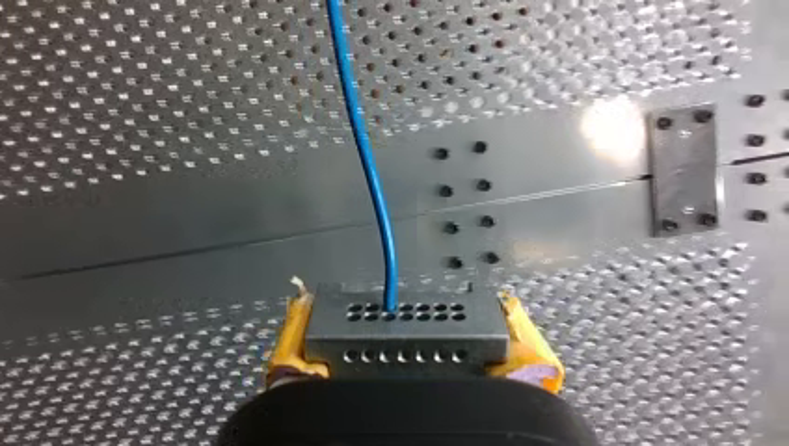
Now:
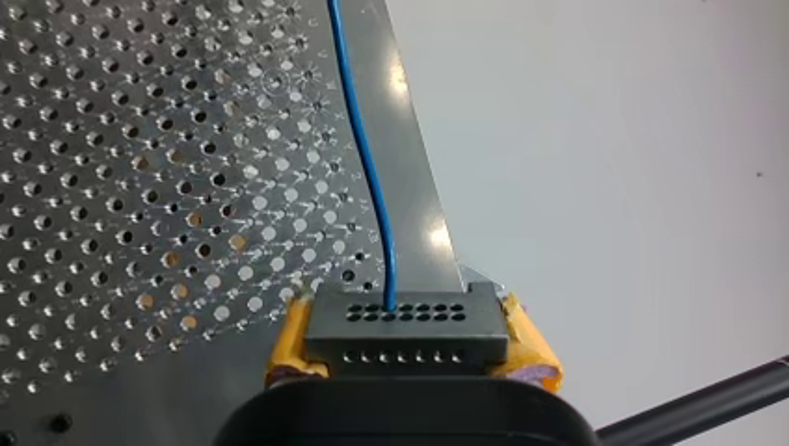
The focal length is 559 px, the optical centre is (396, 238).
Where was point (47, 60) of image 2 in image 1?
out of view
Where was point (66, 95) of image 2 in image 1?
out of view
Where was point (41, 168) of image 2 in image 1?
out of view
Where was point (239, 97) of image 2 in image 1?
out of view
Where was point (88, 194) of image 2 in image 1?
out of view
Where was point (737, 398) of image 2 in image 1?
out of view
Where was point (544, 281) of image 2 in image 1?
out of view
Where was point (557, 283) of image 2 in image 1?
out of view
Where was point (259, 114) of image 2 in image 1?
out of view
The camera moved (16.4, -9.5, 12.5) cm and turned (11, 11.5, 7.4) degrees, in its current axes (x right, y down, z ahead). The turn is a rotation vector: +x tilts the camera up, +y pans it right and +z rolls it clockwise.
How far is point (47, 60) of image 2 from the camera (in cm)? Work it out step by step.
Same point in image 1: out of view, so can't triangulate
Estimated depth ≈ 32.4 cm
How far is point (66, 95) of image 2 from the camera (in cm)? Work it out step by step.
Same point in image 1: out of view, so can't triangulate
Estimated depth ≈ 32.9 cm
